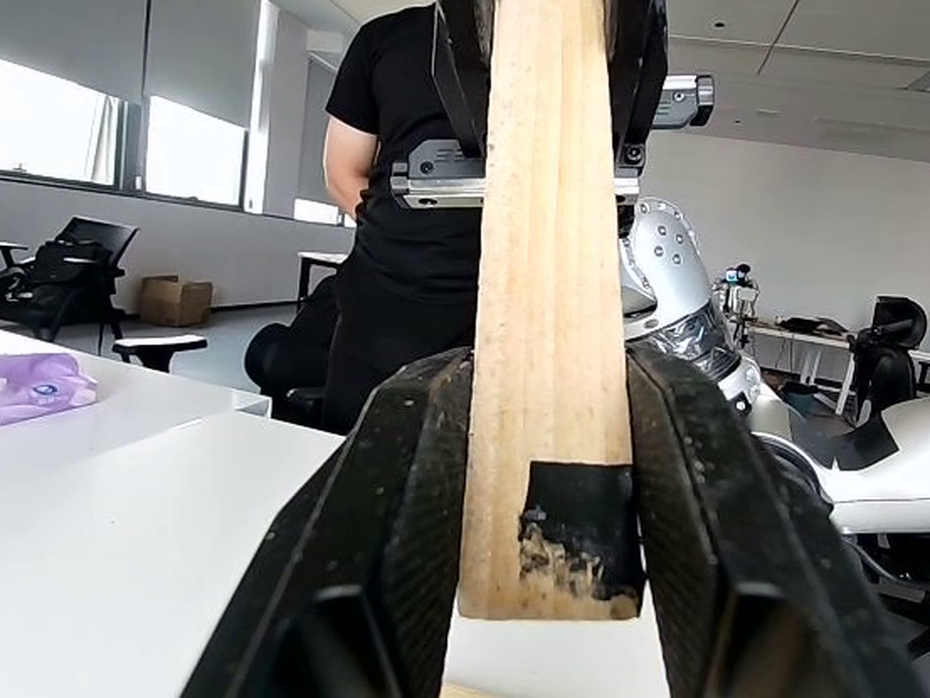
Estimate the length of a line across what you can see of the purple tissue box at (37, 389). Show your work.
Actual span ≈ 8.4 cm
Edge pixels: (36, 353), (39, 415)
Apparent span = √((39 - 36)² + (415 - 353)²) = 62 px
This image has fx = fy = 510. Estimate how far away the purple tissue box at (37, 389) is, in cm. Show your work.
Depth = focal length × actual span / apparent span = 510 × 8.4 / 62 = 69.1 cm
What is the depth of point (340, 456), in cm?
6.2
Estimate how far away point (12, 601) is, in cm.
36.4
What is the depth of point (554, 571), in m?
0.073
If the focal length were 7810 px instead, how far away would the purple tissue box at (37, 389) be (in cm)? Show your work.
Depth = focal length × actual span / apparent span = 7810 × 8.4 / 62 = 1058.1 cm
